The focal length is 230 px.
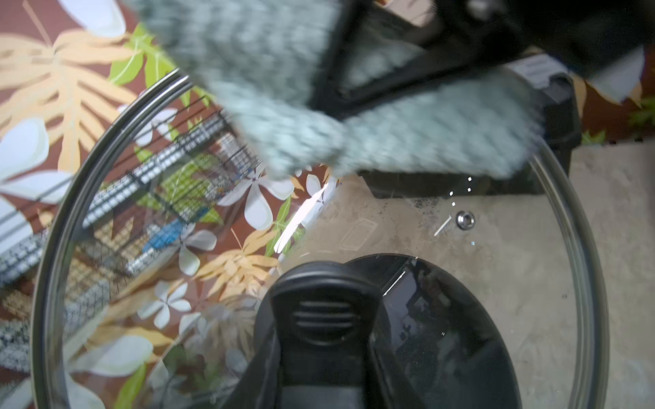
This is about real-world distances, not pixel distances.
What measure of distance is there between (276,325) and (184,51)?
95mm

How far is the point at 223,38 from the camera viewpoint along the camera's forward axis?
0.260 ft

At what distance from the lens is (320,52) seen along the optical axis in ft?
0.291

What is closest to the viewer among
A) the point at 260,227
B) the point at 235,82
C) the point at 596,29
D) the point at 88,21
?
the point at 596,29

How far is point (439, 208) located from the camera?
1.710 ft

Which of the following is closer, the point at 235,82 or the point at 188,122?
the point at 235,82

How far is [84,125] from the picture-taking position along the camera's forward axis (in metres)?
0.420

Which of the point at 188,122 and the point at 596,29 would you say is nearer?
the point at 596,29

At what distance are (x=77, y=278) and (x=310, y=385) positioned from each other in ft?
1.893

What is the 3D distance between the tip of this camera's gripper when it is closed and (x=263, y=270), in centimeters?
63.1

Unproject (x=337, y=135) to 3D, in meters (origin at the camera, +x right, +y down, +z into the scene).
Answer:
(0.005, -0.026, 0.096)

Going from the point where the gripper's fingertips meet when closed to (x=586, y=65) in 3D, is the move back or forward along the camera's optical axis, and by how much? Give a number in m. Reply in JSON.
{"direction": "back", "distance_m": 0.036}

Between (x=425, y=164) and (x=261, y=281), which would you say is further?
(x=261, y=281)

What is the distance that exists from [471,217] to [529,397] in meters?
0.279

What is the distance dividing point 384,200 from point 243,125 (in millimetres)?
589

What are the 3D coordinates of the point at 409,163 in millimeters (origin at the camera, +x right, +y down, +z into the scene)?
(37, -15, 100)

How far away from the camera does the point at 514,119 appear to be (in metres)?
0.086

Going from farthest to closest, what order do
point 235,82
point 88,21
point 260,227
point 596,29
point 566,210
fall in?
point 260,227, point 88,21, point 566,210, point 235,82, point 596,29

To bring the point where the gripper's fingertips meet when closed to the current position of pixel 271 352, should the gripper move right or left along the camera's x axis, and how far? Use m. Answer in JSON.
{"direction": "left", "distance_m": 0.018}

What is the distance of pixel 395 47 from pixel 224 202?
591 millimetres

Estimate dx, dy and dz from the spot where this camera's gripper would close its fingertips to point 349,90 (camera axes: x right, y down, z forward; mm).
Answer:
(11, -96, 5)

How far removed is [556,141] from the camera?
35.0 cm

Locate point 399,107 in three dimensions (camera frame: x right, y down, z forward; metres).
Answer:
(0.032, -0.038, 0.100)

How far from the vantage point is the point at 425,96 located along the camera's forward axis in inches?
3.76

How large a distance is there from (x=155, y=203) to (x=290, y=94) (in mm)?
540

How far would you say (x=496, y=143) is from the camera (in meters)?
0.088

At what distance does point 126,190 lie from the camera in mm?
442
